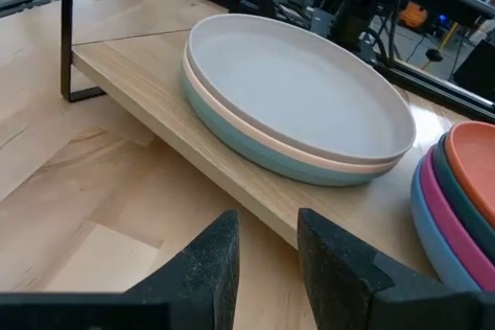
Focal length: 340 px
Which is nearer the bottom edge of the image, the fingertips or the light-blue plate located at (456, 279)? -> the light-blue plate located at (456, 279)
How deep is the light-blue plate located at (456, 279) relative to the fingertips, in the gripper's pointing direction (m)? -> 0.034m
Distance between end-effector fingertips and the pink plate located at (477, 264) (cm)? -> 10.6cm
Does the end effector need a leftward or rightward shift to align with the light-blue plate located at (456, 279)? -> right
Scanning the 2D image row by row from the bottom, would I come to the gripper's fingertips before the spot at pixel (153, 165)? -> yes
